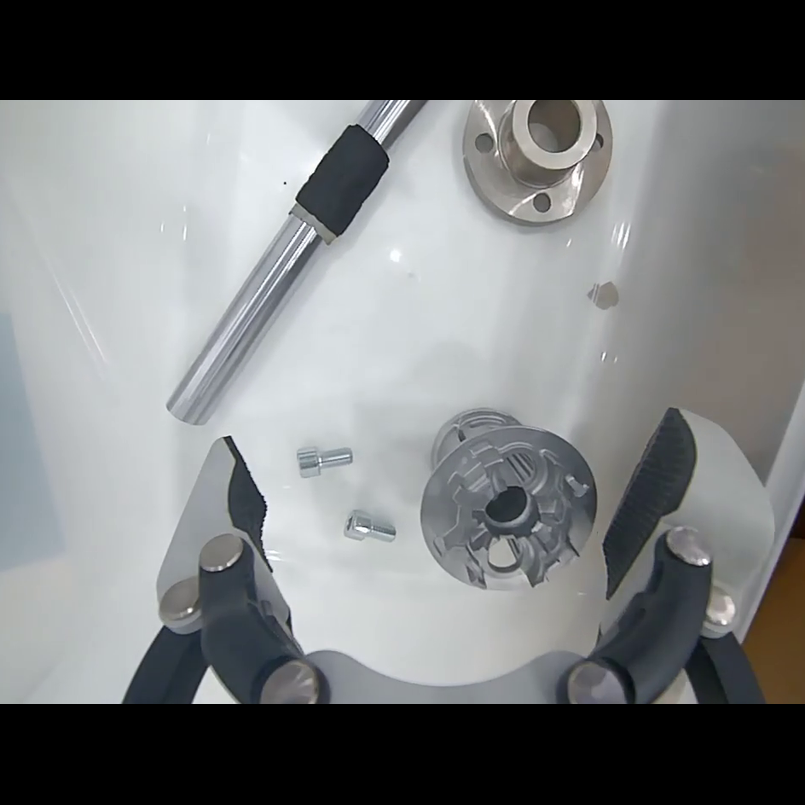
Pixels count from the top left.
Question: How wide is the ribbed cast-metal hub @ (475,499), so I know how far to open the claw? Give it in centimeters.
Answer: Approximately 4.8 cm.

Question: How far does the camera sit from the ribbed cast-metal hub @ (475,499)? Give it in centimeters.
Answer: Approximately 11.3 cm.

